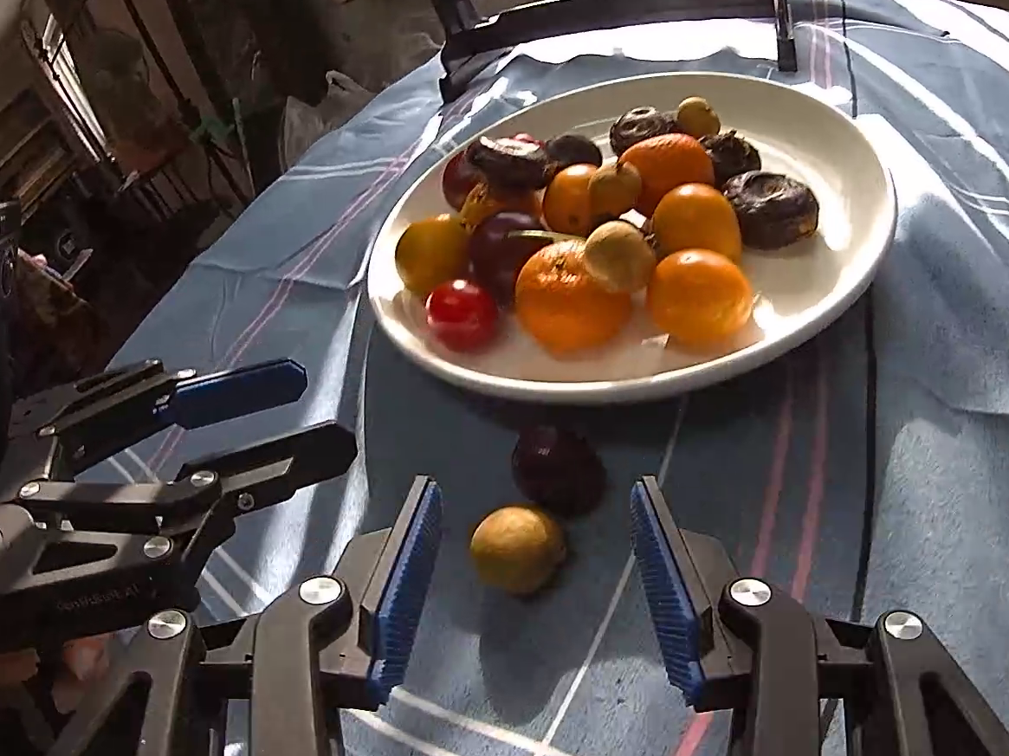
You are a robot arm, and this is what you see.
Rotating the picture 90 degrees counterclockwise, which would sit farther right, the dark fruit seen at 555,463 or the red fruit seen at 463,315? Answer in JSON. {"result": "the dark fruit"}
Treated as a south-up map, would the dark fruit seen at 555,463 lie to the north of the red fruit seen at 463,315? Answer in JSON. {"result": "yes"}
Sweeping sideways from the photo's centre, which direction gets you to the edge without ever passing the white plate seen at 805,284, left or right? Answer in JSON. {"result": "left"}
